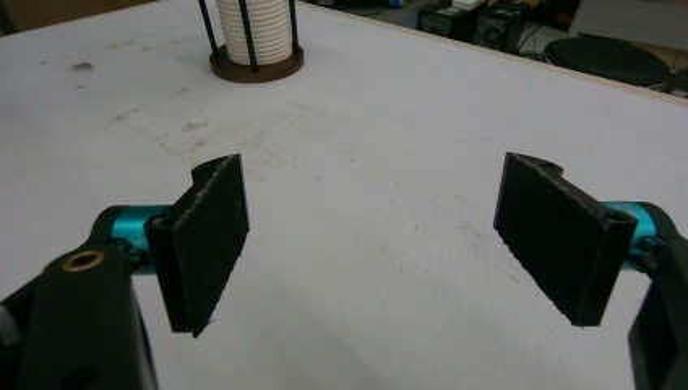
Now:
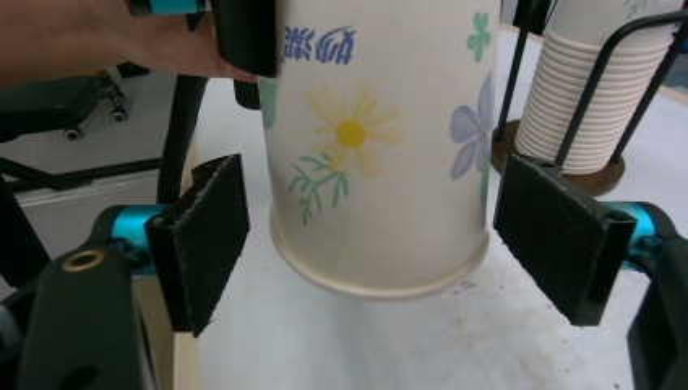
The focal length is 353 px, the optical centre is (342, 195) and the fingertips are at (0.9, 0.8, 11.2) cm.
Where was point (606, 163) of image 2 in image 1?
[290, 51]
